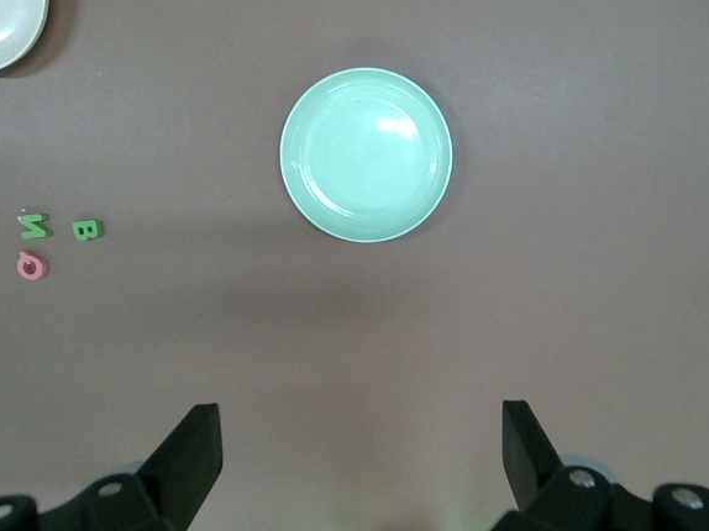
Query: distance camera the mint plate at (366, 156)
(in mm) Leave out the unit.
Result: 569
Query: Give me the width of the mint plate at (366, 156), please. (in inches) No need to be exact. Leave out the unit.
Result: 8
